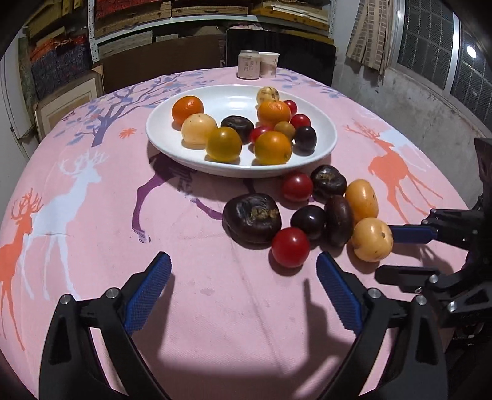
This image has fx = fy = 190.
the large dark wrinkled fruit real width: 4.6 centimeters
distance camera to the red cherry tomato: 12.2 centimeters
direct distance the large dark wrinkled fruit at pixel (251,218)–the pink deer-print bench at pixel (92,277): 14.5 centimeters
